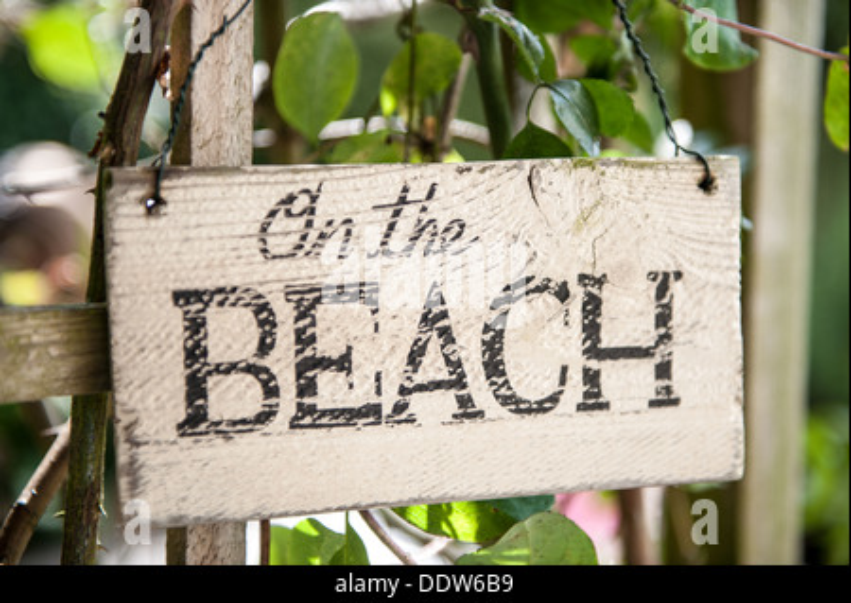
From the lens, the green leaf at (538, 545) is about 13.7 inches away.
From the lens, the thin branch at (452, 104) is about 17.0 inches away.
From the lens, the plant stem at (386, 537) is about 15.0 inches away.
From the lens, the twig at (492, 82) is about 15.6 inches away.
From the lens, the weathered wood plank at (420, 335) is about 12.8 inches away.
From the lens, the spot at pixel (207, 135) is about 13.0 inches away.
